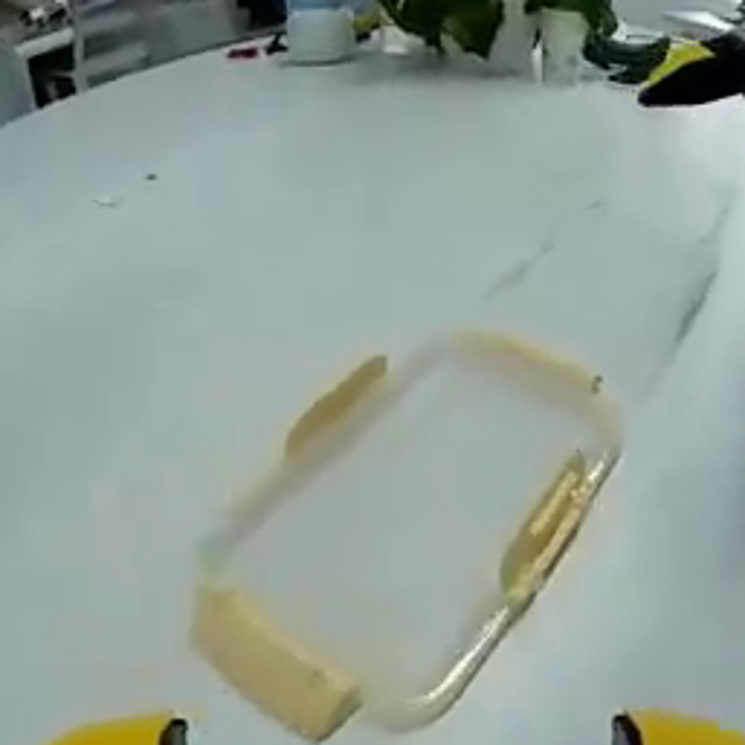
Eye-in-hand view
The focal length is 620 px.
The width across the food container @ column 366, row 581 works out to 11.0 cm.
